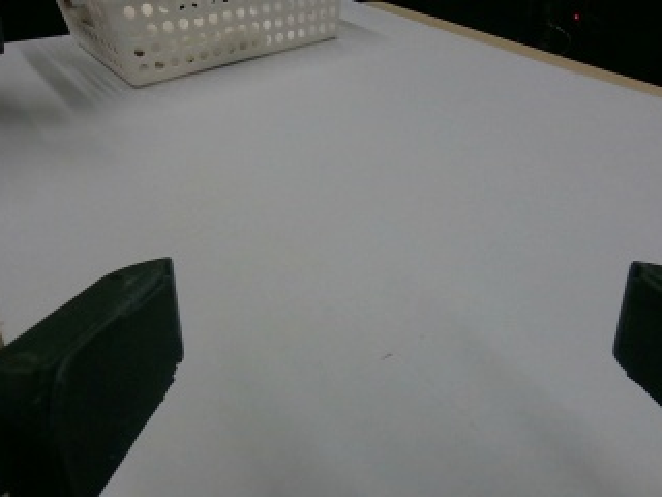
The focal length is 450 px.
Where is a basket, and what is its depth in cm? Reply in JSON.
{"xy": [222, 34], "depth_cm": 41.1}
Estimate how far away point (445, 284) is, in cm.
22.0
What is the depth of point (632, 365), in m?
0.084
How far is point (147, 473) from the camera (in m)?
0.150
